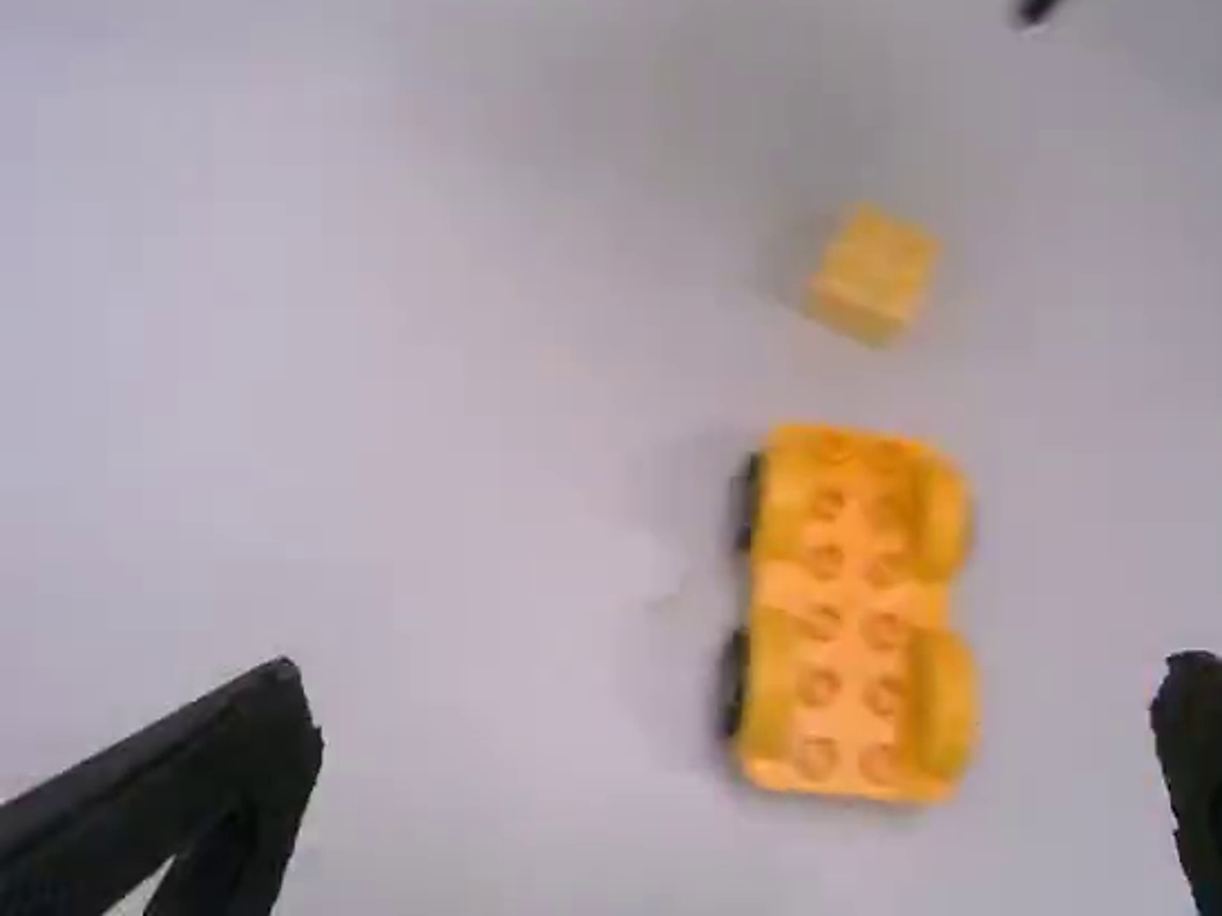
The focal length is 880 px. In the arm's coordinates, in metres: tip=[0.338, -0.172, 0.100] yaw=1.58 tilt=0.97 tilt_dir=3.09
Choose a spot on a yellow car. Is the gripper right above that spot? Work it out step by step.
Yellow car: at (852, 682)
Going straight down, the gripper lands at: (694, 802)
Offset right in the image ≈ 0.038 m
Offset up in the image ≈ 0.026 m
Image right, in the arm's axes = (cos(yaw), sin(yaw)) = (cos(1.58), sin(1.58)) = (-0.009, 1.000)
Image up, in the arm's axes = (-sin(yaw), cos(yaw)) = (-1.000, -0.009)
Move = offset right * image right + offset up * image up = 0.038 * (-0.009, 1.000) + 0.026 * (-1.000, -0.009) = (-0.026, 0.038) m
New position = tip + move = (0.338, -0.172) + (-0.026, 0.038) = (0.312, -0.134) m
Length of the move = sqrt((-0.026)^2 + 0.038^2) = 0.046 m
Lined up (within 0.02 m)? 0.046 >= 0.02, so no
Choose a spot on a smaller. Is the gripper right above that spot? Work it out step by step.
Smaller: at (872, 280)
Going straight down, the gripper lands at: (694, 802)
Offset right in the image ≈ 0.053 m
Offset up in the image ≈ 0.151 m
Image right, in the arm's axes = (cos(yaw), sin(yaw)) = (cos(1.58), sin(1.58)) = (-0.009, 1.000)
Image up, in the arm's axes = (-sin(yaw), cos(yaw)) = (-1.000, -0.009)
Move = offset right * image right + offset up * image up = 0.053 * (-0.009, 1.000) + 0.151 * (-1.000, -0.009) = (-0.151, 0.052) m
New position = tip + move = (0.338, -0.172) + (-0.151, 0.052) = (0.187, -0.120) m
Length of the move = sqrt((-0.151)^2 + 0.052^2) = 0.160 m
Lined up (within 0.02 m)? 0.160 >= 0.02, so no
